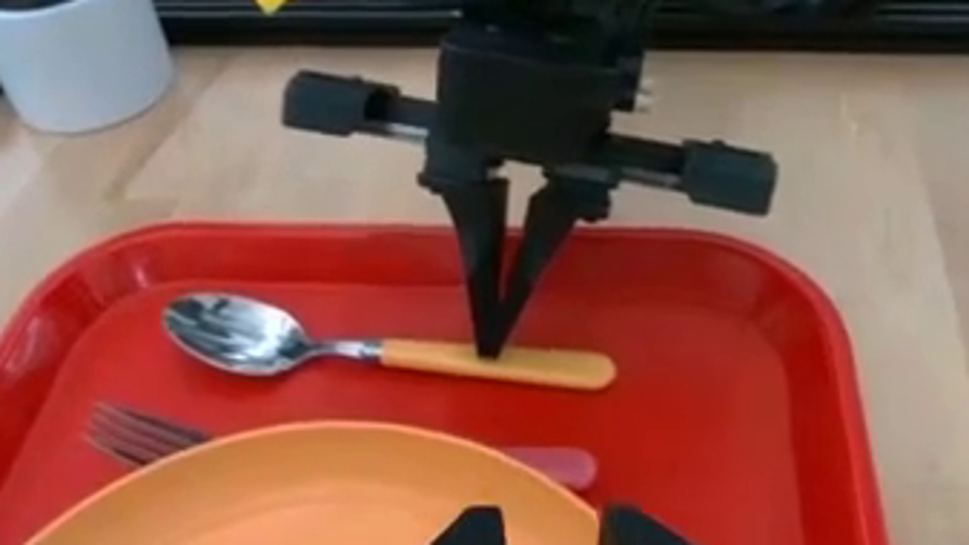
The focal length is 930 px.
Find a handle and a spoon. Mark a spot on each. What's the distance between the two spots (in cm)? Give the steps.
Handle: pixel (546, 368), depth ≈ 38.5 cm
Spoon: pixel (239, 334), depth ≈ 40.5 cm
Difference across the image ≈ 13.3 cm
Depth difference = 40.5 − 38.5 = 2.0 cm
Straight-line distance = √(difference across the image² + depth difference²) = √(13.3² + 2.0²) = 13.4 cm
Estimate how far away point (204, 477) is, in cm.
32.9
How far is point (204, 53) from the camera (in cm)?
58.9
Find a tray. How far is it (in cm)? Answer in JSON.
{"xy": [723, 431], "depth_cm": 36.3}
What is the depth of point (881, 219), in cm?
43.5
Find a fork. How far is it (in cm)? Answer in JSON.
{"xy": [130, 434], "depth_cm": 38.5}
